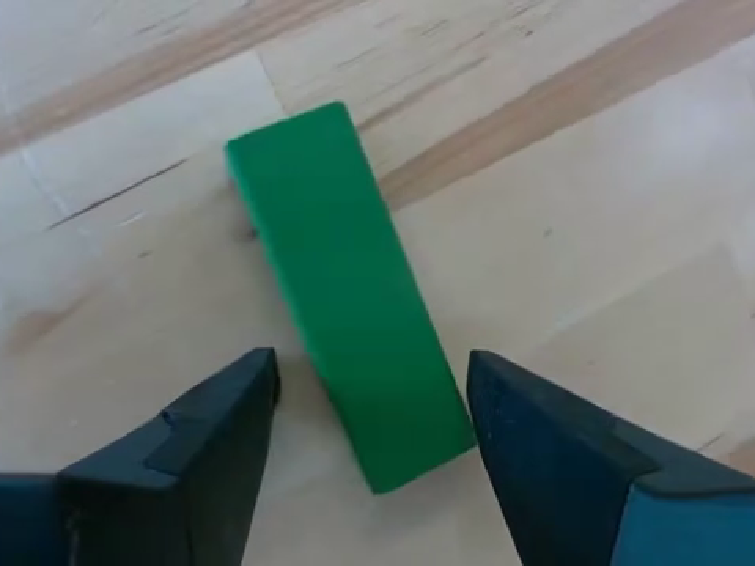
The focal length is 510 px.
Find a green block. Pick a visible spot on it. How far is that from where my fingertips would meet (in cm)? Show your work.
Where the fingertips would meet: at (379, 376), depth ≈ 11.0 cm
Green block: at (299, 162), depth ≈ 9.1 cm
Forward = object depth - fingertip depth = 9.1 - 11.0 = -1.9 cm
Right of the fingertips ≈ -1.6 cm
Down from the fingertips ≈ -4.1 cm
Straight-line distance = sqrt(forward^2 + right^2 + down^2) = sqrt((-1.9)^2 + (-1.6)^2 + (-4.1)^2) = 4.8 cm
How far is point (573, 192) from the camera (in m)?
0.116
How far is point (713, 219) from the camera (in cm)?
12.3
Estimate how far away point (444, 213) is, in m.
0.111
